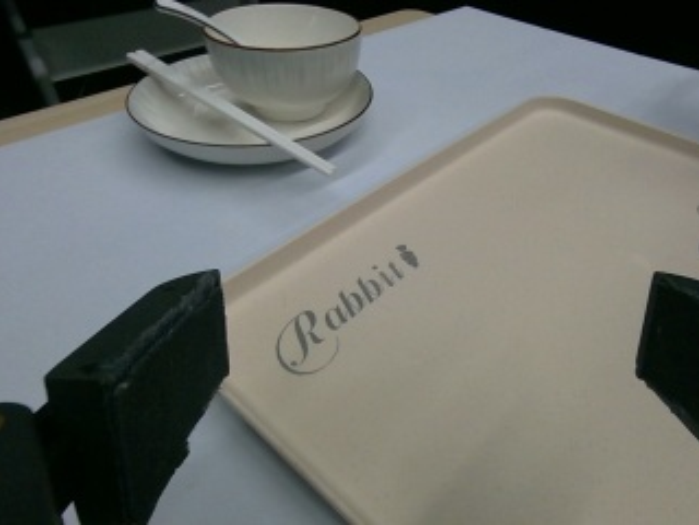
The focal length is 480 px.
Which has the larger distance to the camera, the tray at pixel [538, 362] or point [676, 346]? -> The tray at pixel [538, 362].
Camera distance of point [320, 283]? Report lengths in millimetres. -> 259 millimetres.
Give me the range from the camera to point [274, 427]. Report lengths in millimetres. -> 199 millimetres.
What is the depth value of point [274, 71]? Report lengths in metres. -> 0.322 metres.
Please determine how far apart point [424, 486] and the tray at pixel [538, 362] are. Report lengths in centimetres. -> 8.2 centimetres.
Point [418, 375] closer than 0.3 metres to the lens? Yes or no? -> Yes.
